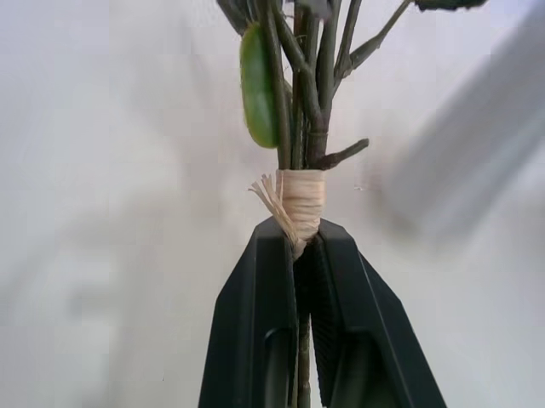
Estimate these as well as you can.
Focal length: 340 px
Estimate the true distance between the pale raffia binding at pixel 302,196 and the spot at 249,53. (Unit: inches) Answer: From the pale raffia binding at pixel 302,196 to the spot at 249,53 it is 1.5 in.
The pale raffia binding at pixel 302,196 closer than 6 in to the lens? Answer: yes
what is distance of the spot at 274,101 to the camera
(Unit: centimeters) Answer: Seen from the camera, the spot at 274,101 lies at a depth of 8.3 cm.
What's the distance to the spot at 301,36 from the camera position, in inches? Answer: The distance between the lens and the spot at 301,36 is 3.1 in.
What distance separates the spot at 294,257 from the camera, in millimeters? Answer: From the lens, the spot at 294,257 is about 80 mm away.
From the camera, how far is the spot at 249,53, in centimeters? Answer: Relative to the camera, the spot at 249,53 sits at a depth of 8.0 cm.
